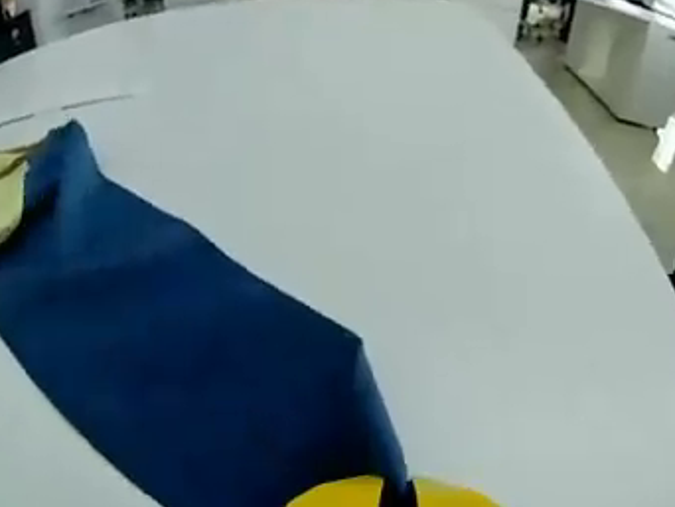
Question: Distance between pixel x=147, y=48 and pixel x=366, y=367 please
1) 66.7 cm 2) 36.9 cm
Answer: 1

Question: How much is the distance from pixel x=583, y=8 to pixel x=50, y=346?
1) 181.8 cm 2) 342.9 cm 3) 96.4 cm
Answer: 2

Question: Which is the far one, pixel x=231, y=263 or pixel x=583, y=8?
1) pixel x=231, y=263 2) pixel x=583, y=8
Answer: 2

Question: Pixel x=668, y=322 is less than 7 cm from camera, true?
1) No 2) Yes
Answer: 1

